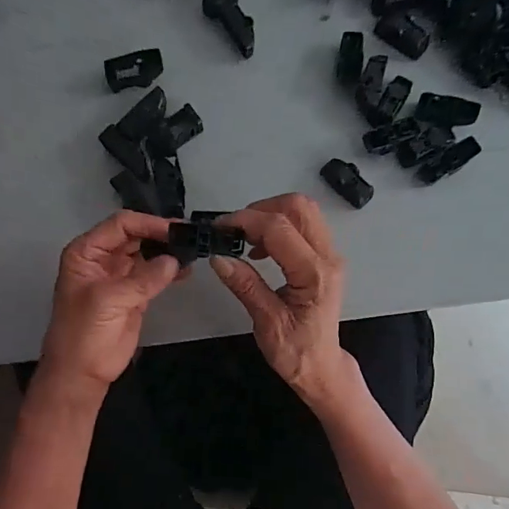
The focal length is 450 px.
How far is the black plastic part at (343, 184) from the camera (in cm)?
37.4
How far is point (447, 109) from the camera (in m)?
0.365
